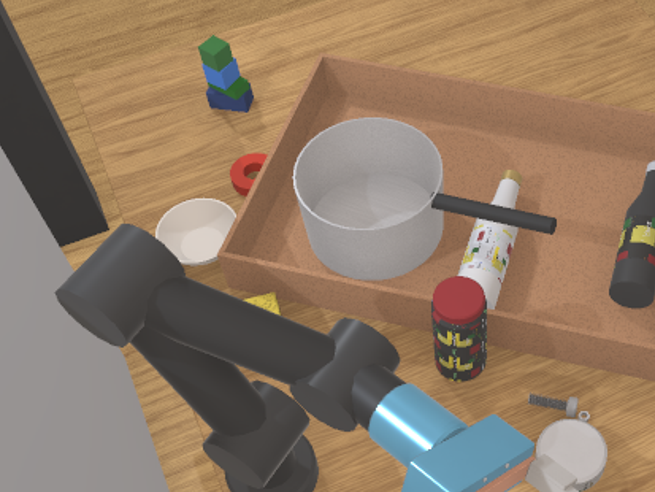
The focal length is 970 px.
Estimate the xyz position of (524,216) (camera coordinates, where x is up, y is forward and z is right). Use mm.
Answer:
(38, 1203, 246)

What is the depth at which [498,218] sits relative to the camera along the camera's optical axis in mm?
1222

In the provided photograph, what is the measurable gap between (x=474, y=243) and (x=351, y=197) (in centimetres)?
22.5

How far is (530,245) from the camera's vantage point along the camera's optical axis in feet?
4.415

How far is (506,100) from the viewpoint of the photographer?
1.452 m

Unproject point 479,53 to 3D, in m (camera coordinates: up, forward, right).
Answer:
(0.317, 1.598, 0.250)

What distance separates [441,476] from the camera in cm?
87.0

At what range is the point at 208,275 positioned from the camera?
4.552ft

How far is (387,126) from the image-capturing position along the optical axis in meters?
1.373

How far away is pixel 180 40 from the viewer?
290.3cm

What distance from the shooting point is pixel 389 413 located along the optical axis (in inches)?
37.32

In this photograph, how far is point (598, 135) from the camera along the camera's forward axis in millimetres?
1438

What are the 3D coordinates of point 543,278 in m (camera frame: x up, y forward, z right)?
(-0.044, 1.309, 0.295)
